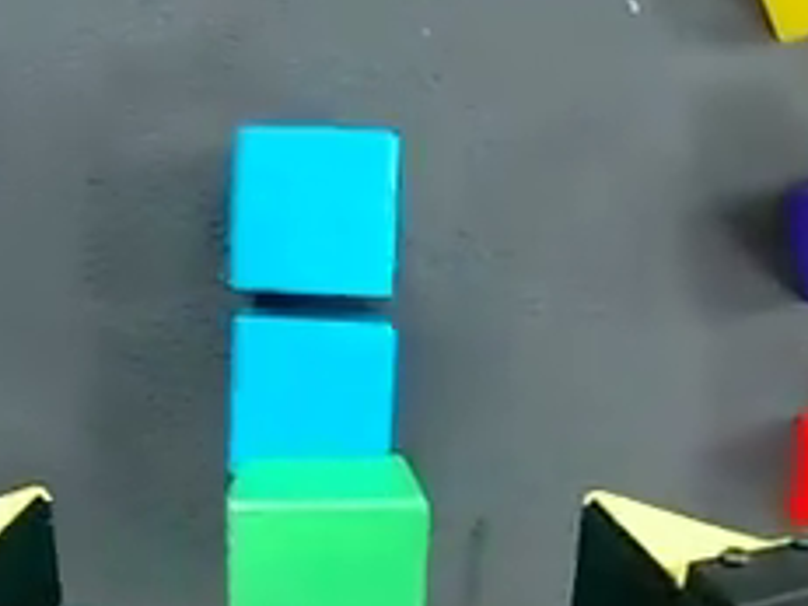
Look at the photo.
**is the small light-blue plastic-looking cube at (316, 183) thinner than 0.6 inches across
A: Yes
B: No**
B

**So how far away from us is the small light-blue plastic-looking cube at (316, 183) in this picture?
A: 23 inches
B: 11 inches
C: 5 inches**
C

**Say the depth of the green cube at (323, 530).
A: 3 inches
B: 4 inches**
B

